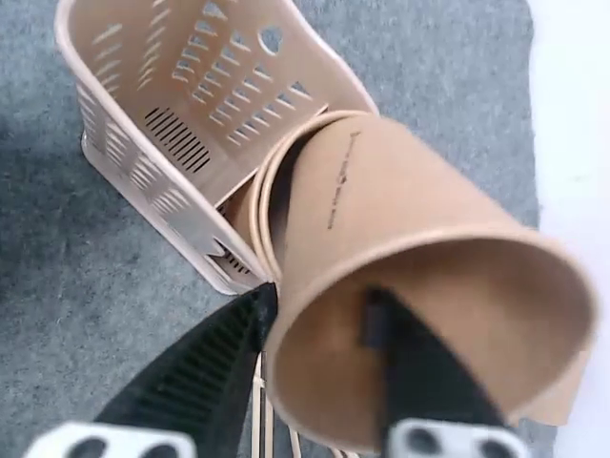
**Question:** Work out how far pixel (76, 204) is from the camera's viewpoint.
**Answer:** 270 millimetres

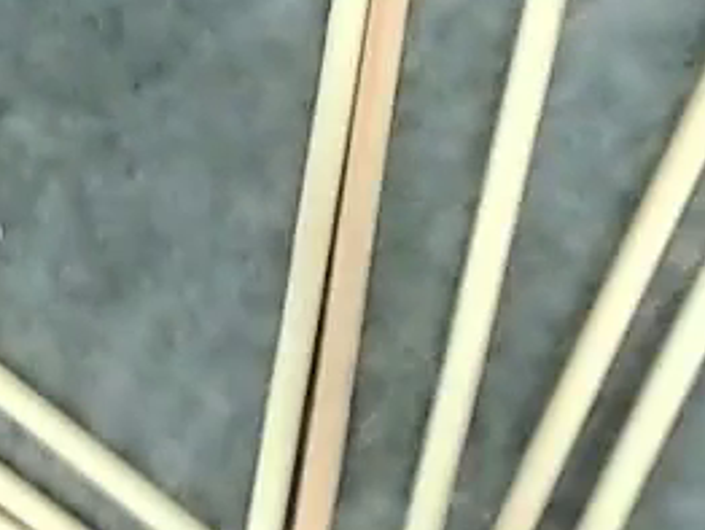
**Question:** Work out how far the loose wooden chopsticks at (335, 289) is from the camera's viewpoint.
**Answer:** 151 millimetres

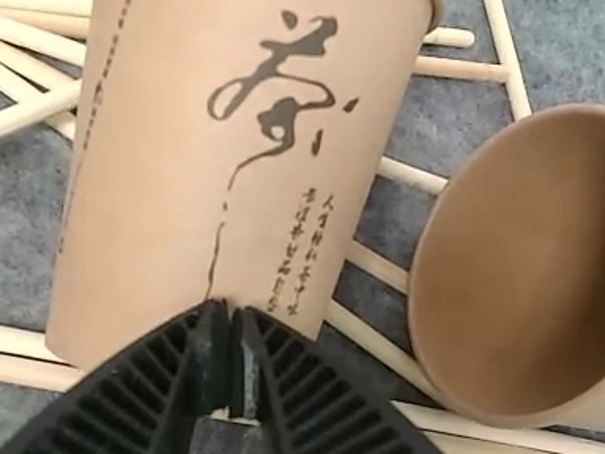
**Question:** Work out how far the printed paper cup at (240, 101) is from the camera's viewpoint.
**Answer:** 120 millimetres

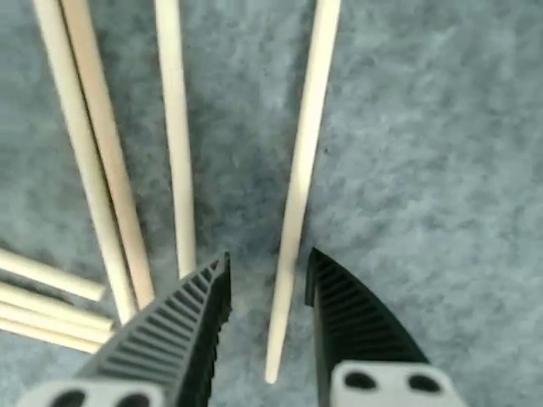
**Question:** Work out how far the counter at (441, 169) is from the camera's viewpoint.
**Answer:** 115 millimetres

